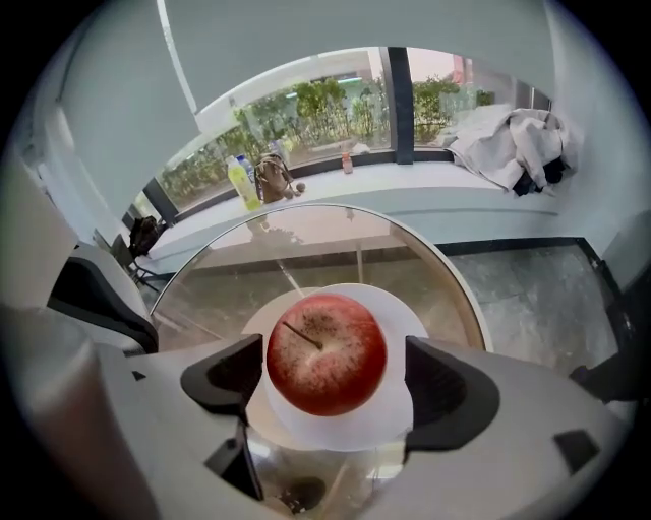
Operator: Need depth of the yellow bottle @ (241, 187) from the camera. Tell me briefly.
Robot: About 573 mm.
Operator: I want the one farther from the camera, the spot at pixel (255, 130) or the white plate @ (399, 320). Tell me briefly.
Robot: Probably the spot at pixel (255, 130).
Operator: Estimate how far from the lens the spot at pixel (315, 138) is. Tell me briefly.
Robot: Somewhere near 735 mm.
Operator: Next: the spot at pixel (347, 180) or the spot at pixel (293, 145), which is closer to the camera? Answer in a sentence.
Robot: The spot at pixel (347, 180) is nearer.
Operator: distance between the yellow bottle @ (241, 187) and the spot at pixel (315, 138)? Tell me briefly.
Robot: Straight line: 512 mm.
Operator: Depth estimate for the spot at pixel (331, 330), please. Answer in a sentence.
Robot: It's about 76 mm away.
